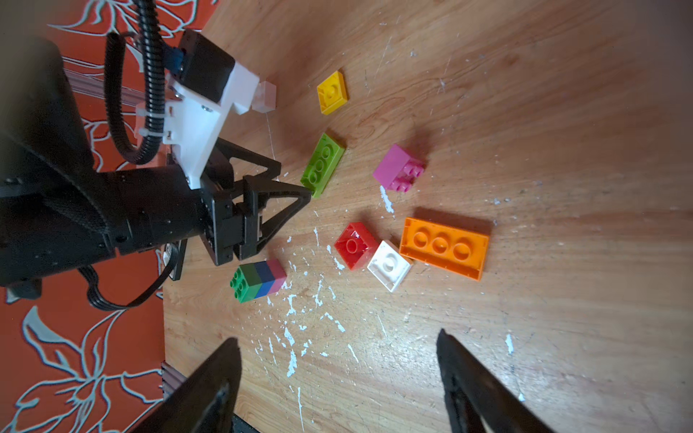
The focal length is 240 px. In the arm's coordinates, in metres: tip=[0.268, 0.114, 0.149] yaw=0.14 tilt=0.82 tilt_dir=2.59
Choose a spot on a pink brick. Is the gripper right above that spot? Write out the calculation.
Pink brick: pixel (400, 169)
Spot straight below the gripper: (446, 280)
Error right in the image ≈ -0.025 m
Error up in the image ≈ 0.084 m
Image right, in the arm's axes = (cos(yaw), sin(yaw)) = (cos(0.14), sin(0.14)) = (0.990, 0.140)
Image up, in the arm's axes = (-sin(yaw), cos(yaw)) = (-0.140, 0.990)
Move = error right * image right + error up * image up = -0.025 * (0.990, 0.140) + 0.084 * (-0.140, 0.990) = (-0.037, 0.080) m
Goal = tip + move = (0.268, 0.114) + (-0.037, 0.080) = (0.231, 0.194) m
Length of the move = sqrt((-0.037)^2 + 0.080^2) = 0.088 m
Lined up (within 0.02 m)? 0.088 >= 0.02, so no
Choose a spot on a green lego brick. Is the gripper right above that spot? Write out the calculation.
Green lego brick: pixel (328, 152)
Spot straight below the gripper: (446, 280)
Error right in the image ≈ -0.124 m
Error up in the image ≈ 0.116 m
Image right, in the arm's axes = (cos(yaw), sin(yaw)) = (cos(0.14), sin(0.14)) = (0.990, 0.140)
Image up, in the arm's axes = (-sin(yaw), cos(yaw)) = (-0.140, 0.990)
Move = error right * image right + error up * image up = -0.124 * (0.990, 0.140) + 0.116 * (-0.140, 0.990) = (-0.139, 0.097) m
Goal = tip + move = (0.268, 0.114) + (-0.139, 0.097) = (0.129, 0.211) m
Length of the move = sqrt((-0.139)^2 + 0.097^2) = 0.169 m
Lined up (within 0.02 m)? 0.169 >= 0.02, so no
